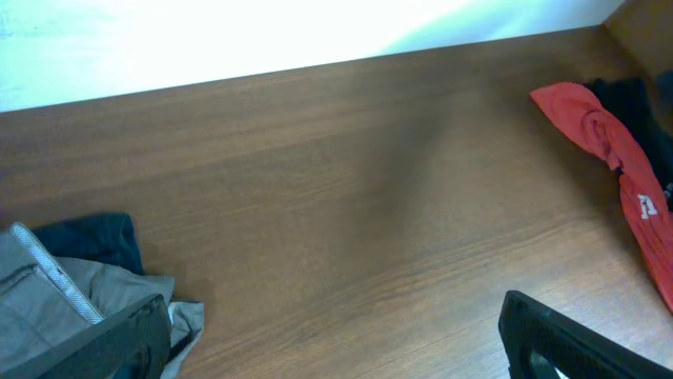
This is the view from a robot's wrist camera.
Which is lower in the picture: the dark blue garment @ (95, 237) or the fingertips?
the fingertips
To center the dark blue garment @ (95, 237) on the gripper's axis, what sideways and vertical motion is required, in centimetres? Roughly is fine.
29 centimetres left / 16 centimetres down
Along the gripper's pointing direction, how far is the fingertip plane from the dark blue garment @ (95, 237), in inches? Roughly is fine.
11 inches
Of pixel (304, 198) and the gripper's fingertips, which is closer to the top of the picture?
pixel (304, 198)
